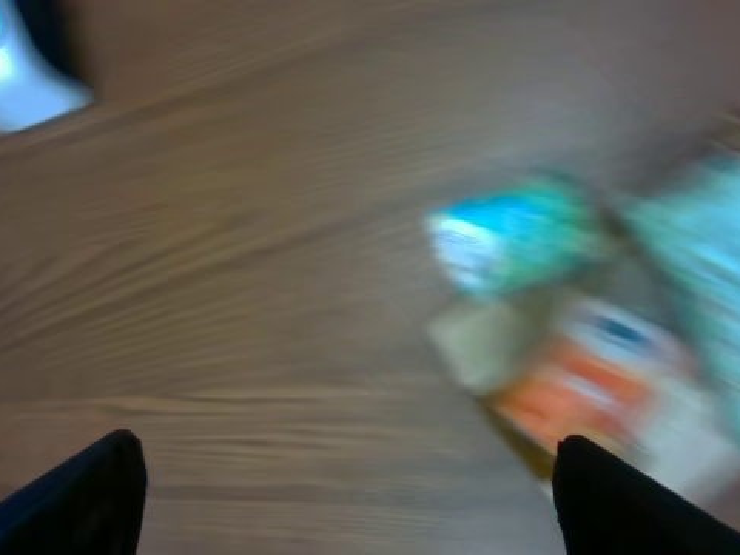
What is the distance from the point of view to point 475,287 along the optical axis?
0.276 meters

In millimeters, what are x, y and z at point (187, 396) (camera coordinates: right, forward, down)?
(-136, 369, 89)

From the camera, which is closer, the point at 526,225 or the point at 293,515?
the point at 526,225

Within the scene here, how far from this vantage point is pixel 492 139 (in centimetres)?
28.9

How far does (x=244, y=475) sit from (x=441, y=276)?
0.205 meters

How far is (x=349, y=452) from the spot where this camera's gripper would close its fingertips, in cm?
25.3

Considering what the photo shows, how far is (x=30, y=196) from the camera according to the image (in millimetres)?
400

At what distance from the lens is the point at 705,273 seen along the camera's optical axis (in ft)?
0.716

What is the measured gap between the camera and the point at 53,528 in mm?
66

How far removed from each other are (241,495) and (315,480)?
0.207 feet

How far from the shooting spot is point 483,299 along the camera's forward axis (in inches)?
11.27

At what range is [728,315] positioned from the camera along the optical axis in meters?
0.214

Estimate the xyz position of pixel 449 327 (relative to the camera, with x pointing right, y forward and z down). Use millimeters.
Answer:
(48, 301, 30)

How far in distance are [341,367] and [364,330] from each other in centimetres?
3.0

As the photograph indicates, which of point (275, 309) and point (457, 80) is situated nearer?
point (457, 80)

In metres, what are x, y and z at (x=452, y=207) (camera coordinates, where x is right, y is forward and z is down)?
(0.045, 0.274, -0.038)

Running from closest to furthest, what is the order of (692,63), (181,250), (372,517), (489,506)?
(692,63) < (489,506) < (372,517) < (181,250)

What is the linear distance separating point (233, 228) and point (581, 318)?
22.9 centimetres

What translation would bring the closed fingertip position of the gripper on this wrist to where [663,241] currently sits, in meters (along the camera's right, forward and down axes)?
(0.134, 0.130, -0.051)

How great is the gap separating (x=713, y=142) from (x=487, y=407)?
184 mm

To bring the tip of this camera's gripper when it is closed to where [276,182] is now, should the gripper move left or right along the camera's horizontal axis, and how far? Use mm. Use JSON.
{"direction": "left", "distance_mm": 60}

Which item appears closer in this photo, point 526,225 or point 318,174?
point 526,225

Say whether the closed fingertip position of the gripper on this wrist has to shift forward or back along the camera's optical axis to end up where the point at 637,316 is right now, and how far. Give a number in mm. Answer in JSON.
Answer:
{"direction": "forward", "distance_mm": 127}

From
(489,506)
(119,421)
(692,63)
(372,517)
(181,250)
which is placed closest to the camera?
(692,63)

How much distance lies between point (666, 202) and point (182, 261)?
30.2 cm

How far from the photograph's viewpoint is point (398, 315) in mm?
315

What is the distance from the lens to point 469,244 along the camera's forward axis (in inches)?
10.68
